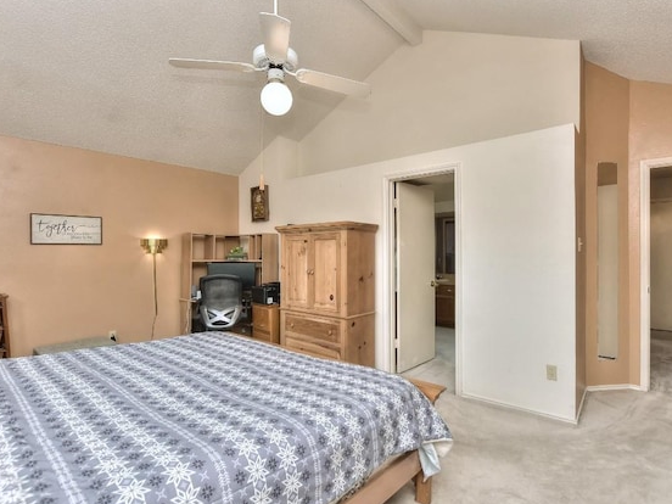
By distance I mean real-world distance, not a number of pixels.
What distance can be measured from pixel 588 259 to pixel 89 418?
3765 mm

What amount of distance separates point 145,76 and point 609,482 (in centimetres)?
462

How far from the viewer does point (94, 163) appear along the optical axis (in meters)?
4.26

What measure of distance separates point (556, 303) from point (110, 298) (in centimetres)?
454

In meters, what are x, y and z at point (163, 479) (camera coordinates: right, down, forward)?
(-0.45, 0.60, 1.00)

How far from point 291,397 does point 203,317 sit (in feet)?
10.1

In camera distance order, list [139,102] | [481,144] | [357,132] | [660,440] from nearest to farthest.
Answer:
1. [660,440]
2. [481,144]
3. [139,102]
4. [357,132]

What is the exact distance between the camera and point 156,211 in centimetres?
471

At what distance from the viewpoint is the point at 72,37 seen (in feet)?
9.86

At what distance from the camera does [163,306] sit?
4795 mm

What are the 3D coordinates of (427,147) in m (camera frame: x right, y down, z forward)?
(1.02, -1.15, 4.05)

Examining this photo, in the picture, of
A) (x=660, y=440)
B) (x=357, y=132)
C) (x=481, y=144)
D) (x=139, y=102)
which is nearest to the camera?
(x=660, y=440)

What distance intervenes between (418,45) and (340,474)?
425cm

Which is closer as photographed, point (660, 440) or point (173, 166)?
point (660, 440)

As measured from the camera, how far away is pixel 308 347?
3869 mm

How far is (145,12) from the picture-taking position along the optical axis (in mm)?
2960

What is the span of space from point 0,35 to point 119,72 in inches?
30.4

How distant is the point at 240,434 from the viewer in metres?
1.21

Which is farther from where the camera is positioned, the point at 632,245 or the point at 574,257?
the point at 632,245

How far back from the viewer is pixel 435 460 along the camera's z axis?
174 cm

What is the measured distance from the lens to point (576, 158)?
109 inches

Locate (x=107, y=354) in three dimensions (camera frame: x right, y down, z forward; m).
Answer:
(-1.35, 0.61, 2.28)
